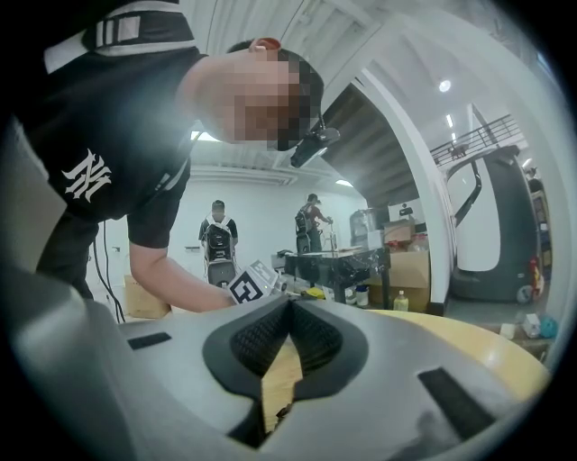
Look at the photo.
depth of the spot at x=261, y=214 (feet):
10.1
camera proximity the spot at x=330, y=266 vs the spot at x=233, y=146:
spot at x=330, y=266
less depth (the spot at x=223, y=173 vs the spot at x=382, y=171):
spot at x=382, y=171
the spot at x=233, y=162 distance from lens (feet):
8.9
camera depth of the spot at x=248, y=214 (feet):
9.7
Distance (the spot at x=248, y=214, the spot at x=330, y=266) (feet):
8.6
